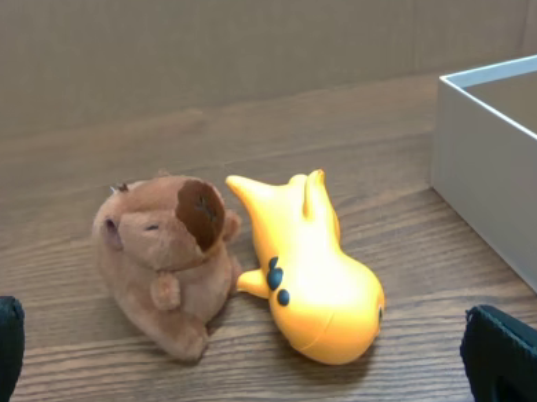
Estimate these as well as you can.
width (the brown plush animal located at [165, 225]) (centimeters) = 9.8
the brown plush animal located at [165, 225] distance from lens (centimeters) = 24.6
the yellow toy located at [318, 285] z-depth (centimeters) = 23.8
